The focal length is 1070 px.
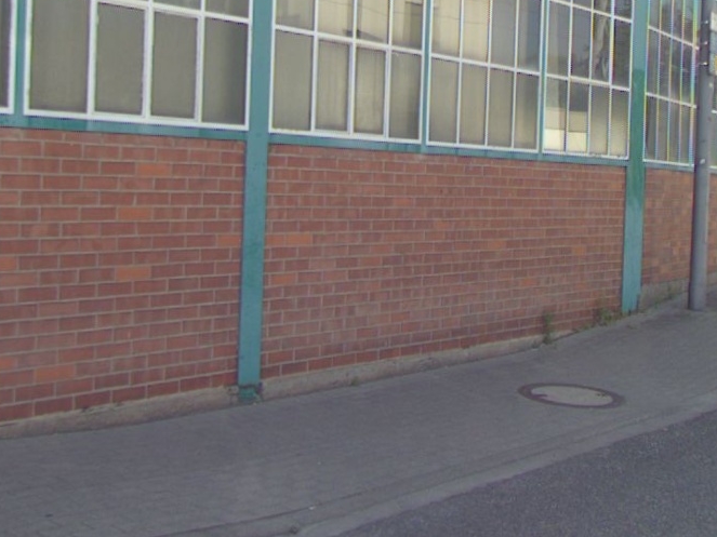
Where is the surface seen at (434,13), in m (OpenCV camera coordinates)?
(0.57, -1.86, 8.05)

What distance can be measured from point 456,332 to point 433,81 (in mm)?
1909

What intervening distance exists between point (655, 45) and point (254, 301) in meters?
5.92

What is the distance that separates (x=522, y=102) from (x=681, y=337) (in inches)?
97.3

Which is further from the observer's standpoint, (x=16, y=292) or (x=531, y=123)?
(x=531, y=123)

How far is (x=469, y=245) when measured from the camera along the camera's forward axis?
28.0 ft

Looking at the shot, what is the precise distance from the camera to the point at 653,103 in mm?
10943

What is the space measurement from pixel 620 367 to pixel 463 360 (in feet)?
4.10

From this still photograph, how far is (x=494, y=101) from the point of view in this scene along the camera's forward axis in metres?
9.18

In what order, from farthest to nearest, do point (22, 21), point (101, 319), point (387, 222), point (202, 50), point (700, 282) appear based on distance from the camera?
1. point (700, 282)
2. point (387, 222)
3. point (202, 50)
4. point (101, 319)
5. point (22, 21)

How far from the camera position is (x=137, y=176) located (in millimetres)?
6057

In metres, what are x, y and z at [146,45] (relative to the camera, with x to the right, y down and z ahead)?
(-1.20, -1.22, 5.99)

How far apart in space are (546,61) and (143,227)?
486 centimetres

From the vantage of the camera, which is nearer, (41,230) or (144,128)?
(41,230)

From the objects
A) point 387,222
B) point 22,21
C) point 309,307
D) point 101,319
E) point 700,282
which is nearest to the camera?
point 22,21

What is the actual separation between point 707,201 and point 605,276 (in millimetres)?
1553

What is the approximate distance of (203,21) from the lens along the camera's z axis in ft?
20.7

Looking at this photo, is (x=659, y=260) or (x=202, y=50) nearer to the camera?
(x=202, y=50)

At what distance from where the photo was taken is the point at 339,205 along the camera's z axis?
288 inches

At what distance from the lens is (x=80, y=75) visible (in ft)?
19.4

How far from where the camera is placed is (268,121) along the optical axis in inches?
266

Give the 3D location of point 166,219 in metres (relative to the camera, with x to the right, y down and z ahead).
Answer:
(-1.13, -0.27, 6.23)

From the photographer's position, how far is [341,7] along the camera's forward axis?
7595 millimetres
